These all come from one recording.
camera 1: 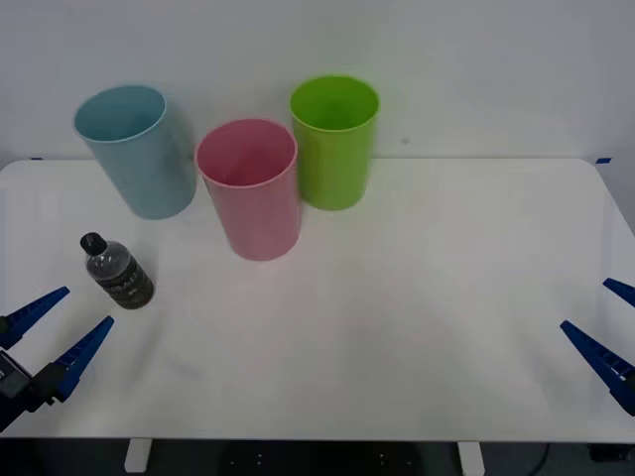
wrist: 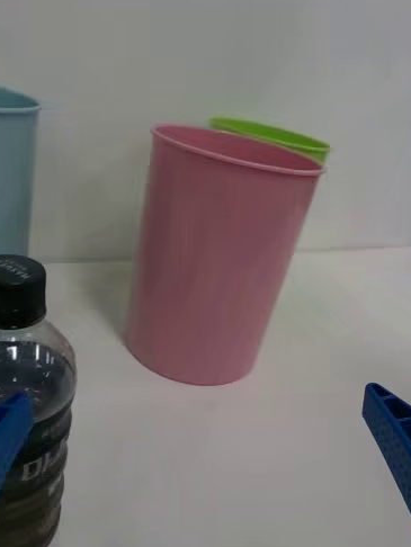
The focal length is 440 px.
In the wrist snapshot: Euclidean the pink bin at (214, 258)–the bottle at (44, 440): 0.206 m
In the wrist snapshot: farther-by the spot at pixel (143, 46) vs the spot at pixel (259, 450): 0.167 m
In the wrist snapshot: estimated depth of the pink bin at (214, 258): 0.375 m
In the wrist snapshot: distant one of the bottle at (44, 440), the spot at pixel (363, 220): The spot at pixel (363, 220)
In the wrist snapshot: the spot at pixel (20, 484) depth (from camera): 0.216 m
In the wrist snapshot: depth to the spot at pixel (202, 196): 0.353 m
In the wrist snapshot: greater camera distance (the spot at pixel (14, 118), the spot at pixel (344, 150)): The spot at pixel (344, 150)
